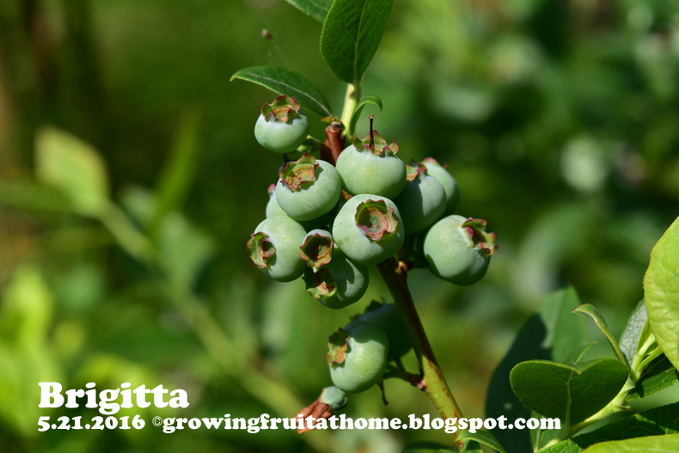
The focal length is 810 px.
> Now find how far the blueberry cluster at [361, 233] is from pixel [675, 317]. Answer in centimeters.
approx 5 cm
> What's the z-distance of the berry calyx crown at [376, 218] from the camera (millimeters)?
The berry calyx crown at [376, 218] sits about 139 mm away.
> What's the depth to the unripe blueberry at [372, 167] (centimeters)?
14 cm or so.
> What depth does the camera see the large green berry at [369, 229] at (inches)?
Looks like 5 in.
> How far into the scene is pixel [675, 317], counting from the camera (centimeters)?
Estimated at 13 cm.
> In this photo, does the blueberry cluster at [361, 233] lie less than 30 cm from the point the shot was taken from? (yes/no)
yes
